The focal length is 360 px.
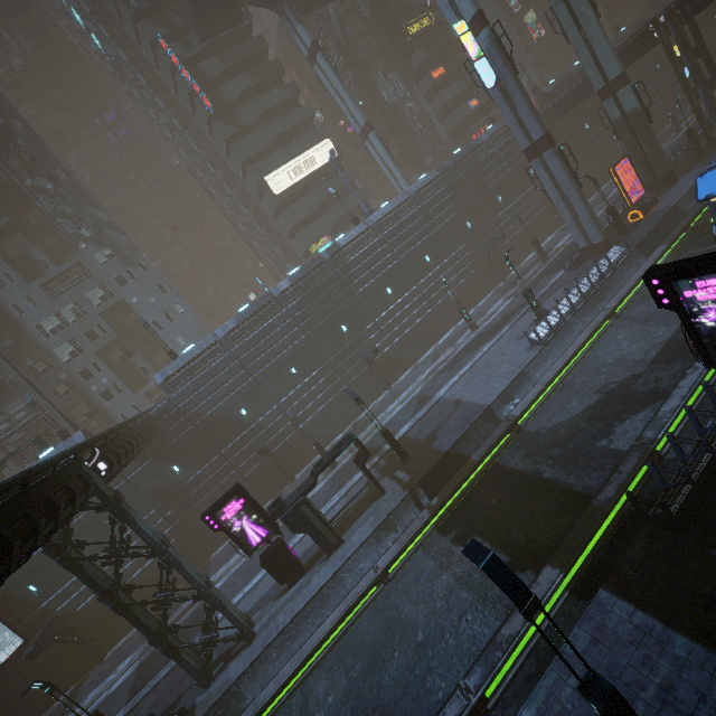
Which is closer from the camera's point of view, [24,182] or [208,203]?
[24,182]

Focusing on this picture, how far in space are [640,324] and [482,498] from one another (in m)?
13.3

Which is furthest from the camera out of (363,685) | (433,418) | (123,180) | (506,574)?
(123,180)

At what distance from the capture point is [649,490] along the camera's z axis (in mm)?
12156

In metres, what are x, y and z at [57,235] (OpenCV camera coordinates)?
(-34.93, -14.24, 41.62)

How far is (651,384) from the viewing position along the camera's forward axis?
1598 centimetres

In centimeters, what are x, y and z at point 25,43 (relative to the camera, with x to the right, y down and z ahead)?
(-5360, -5072, 5766)

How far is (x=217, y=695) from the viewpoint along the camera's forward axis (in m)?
15.8

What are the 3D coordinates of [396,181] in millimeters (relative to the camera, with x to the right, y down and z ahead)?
(4336, -19795, 40219)

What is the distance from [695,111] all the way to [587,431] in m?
36.0

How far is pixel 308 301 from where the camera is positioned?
1272 inches

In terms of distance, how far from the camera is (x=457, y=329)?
3619 centimetres

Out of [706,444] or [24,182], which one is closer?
[706,444]

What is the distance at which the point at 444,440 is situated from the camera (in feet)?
68.7

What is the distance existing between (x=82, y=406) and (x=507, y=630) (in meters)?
43.8

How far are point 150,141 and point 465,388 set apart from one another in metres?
71.5

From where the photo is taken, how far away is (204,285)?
211ft

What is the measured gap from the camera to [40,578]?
2545cm

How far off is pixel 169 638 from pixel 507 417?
19811 millimetres

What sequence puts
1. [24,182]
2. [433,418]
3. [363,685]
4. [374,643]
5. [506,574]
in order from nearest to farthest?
1. [506,574]
2. [363,685]
3. [374,643]
4. [433,418]
5. [24,182]

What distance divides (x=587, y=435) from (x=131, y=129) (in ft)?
262

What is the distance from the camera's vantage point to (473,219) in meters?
38.9
